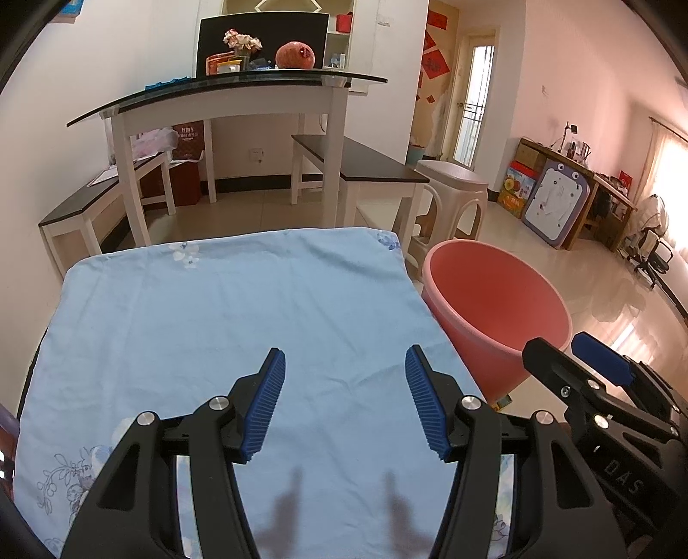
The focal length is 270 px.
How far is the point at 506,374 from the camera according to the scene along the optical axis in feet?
0.752

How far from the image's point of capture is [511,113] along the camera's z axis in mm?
1704

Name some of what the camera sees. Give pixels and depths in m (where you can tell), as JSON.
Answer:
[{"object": "light blue tablecloth", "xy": [224, 326], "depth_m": 0.251}, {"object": "white glass-topped table", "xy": [232, 99]}]

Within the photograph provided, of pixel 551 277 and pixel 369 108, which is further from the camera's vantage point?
pixel 369 108

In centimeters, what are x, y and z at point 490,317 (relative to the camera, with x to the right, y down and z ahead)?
(24.6, 5.9, 39.6)

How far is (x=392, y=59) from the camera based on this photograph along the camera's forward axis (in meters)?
1.326

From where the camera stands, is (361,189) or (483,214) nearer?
(361,189)

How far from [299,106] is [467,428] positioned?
688 millimetres

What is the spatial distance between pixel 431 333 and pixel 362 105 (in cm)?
181.3

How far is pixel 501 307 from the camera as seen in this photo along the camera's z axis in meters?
0.381

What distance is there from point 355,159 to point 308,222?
58.4cm

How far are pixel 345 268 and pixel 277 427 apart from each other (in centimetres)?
21.1

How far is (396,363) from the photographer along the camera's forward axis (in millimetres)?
237

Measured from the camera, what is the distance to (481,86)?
2123mm

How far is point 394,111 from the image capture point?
1599 millimetres

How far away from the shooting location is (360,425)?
0.189m

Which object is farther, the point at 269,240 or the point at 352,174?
the point at 352,174

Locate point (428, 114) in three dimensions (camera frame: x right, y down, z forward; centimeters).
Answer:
(103.6, -208.7, 268.0)
